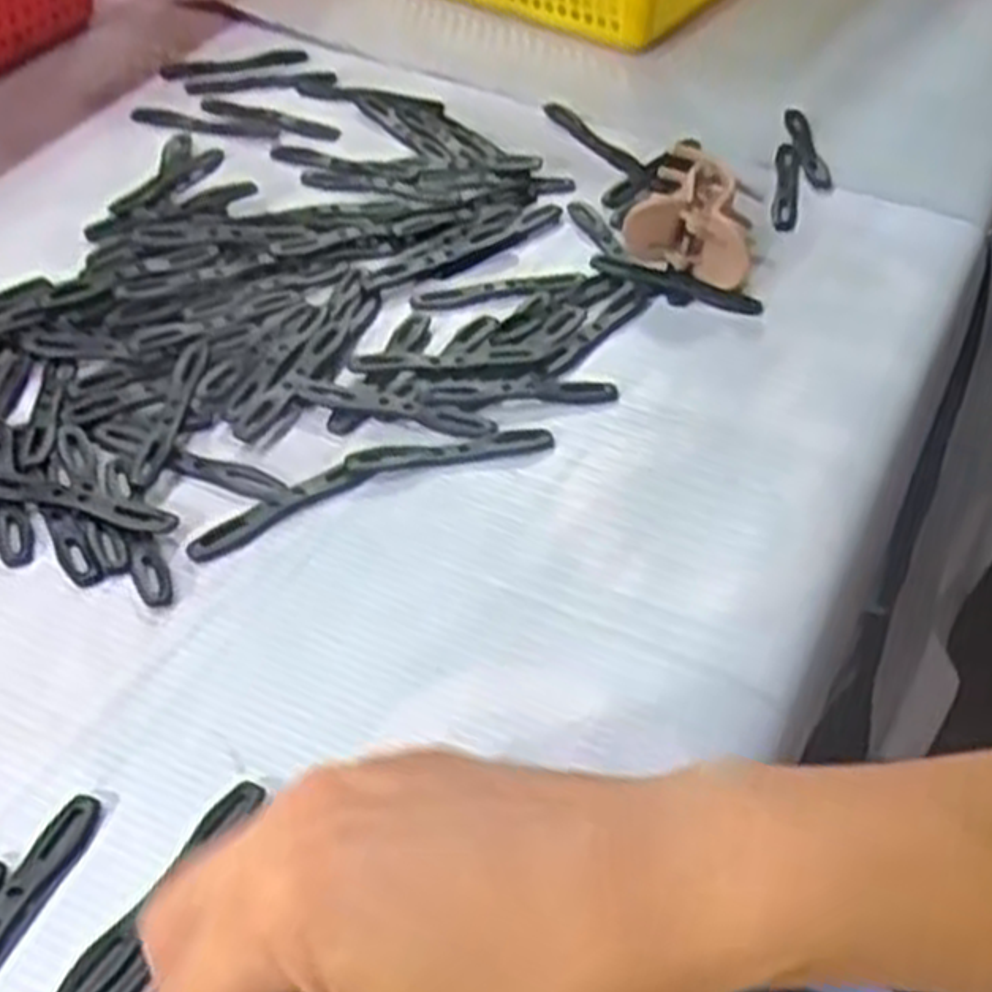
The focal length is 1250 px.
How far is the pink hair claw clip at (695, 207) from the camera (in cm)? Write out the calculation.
Opposite edges: (623, 218), (753, 263)
True size ~ 5.5 cm
Size in pixels = sqrt((753 - 623)**2 + (263 - 218)**2) = 138 px
Depth = focal length * true size / size in pixels = 1250 * 5.5 / 138 = 49.8 cm
